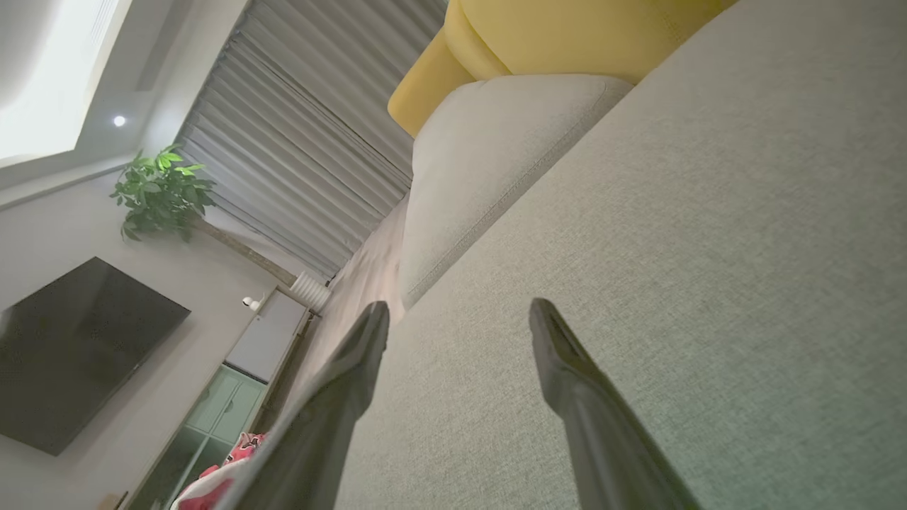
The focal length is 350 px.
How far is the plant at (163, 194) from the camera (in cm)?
289.6
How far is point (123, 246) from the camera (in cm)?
264.4
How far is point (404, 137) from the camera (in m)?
3.56
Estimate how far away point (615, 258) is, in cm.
22.3
